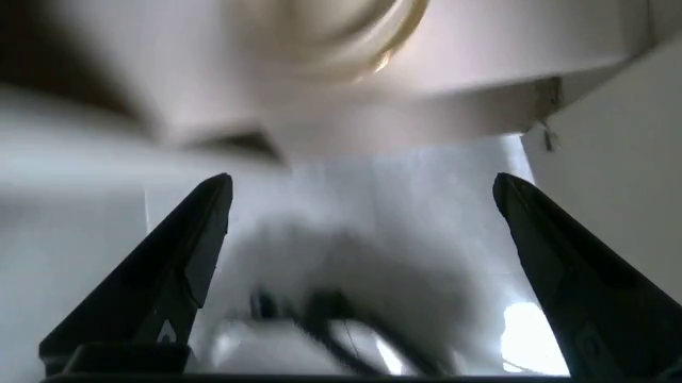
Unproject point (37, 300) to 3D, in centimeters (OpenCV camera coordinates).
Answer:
(-51.0, 18.3, 57.9)

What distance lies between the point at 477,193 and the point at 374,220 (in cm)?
19.6

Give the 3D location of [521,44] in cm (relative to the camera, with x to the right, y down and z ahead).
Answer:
(13.2, -10.8, 25.4)

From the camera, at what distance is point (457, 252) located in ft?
2.076

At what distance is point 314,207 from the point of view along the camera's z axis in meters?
0.724

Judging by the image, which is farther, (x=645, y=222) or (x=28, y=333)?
(x=28, y=333)

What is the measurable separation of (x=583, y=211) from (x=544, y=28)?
0.190 m

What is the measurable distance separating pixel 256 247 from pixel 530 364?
0.580m

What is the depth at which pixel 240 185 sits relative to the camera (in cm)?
77.0

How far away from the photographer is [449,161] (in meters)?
0.625

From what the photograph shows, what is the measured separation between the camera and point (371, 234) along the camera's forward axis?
0.686 meters

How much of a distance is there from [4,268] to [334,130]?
56.0cm

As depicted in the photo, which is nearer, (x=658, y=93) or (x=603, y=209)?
(x=658, y=93)

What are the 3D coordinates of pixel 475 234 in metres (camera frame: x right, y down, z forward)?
(0.238, 0.077, 0.619)

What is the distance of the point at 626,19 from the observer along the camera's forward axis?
232 mm

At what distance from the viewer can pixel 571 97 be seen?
12.64 inches

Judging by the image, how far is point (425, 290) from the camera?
0.662 metres

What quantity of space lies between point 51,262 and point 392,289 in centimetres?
61.6

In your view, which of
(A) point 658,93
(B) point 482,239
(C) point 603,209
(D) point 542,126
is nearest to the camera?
(A) point 658,93

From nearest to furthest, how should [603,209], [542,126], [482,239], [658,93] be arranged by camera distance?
[658,93]
[603,209]
[542,126]
[482,239]

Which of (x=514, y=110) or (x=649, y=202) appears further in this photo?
(x=514, y=110)

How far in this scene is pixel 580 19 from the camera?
243mm

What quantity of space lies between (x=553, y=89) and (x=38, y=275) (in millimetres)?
804
